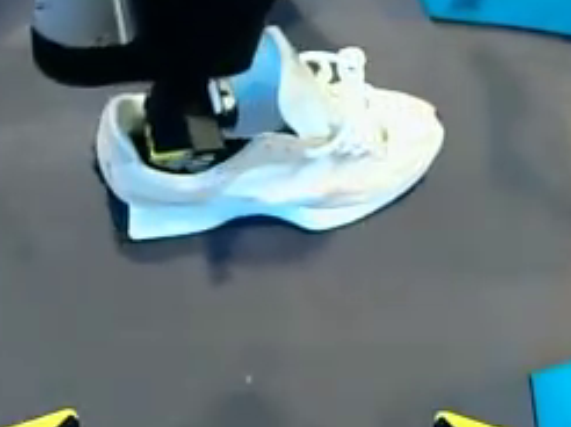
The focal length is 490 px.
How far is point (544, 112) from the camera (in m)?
0.47
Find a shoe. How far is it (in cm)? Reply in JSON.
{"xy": [351, 147], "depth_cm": 35.4}
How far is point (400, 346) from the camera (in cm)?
38.1
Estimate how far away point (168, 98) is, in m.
0.26
